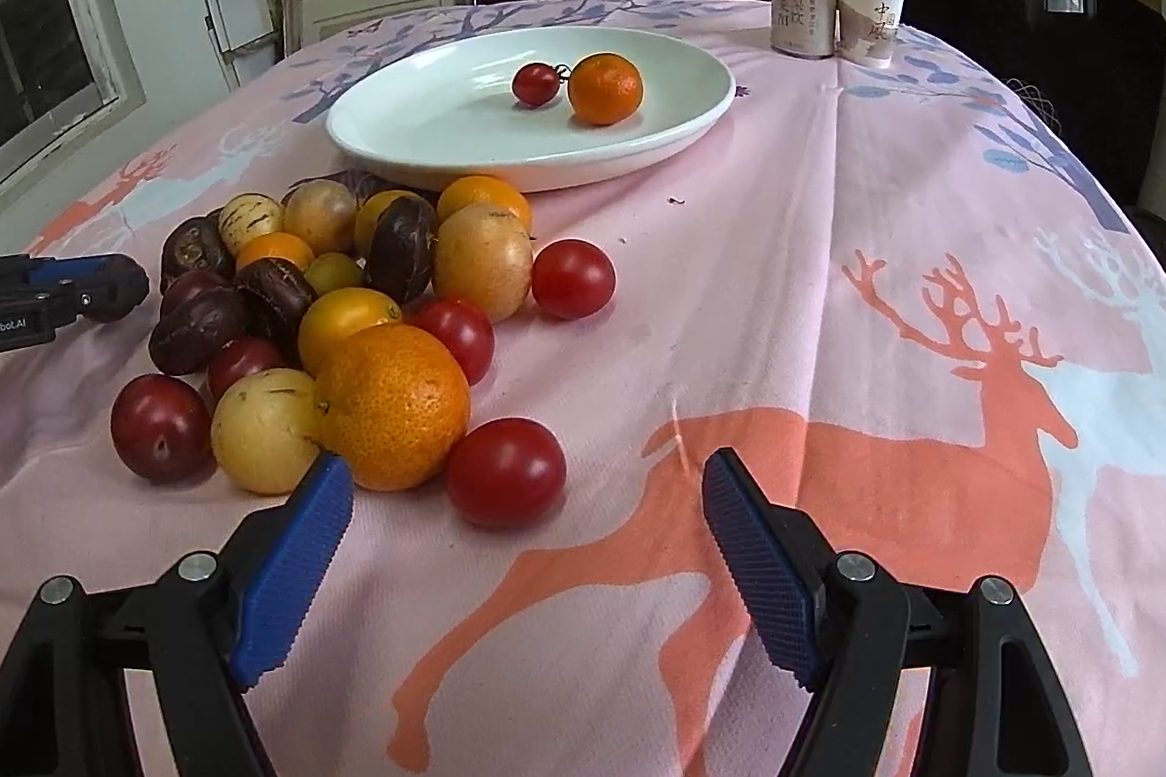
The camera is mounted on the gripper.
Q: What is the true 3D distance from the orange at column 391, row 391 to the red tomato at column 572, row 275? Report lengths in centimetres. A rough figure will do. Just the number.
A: 8
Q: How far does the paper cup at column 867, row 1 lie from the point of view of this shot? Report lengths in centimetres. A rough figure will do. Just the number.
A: 35
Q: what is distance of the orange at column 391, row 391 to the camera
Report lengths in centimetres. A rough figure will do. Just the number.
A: 13
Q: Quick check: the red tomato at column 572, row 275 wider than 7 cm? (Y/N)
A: N
